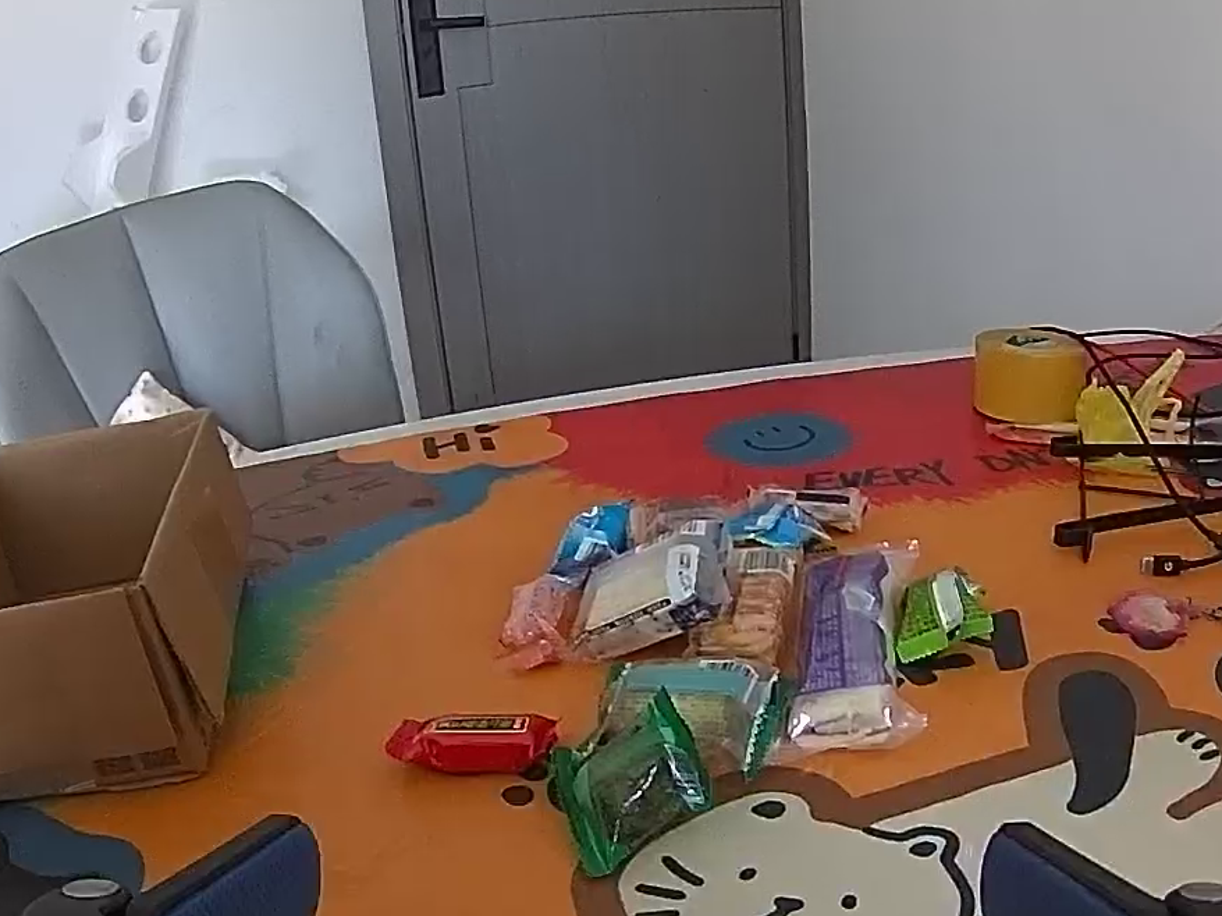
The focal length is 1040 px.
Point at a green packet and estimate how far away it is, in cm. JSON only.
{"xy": [632, 787], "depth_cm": 35.8}
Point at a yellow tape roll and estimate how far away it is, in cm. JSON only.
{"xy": [1027, 372], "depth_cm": 64.7}
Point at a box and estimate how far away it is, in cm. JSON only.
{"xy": [45, 642], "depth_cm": 35.5}
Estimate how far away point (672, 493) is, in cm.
61.2
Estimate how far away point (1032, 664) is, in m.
0.440
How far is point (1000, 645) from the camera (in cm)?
45.5
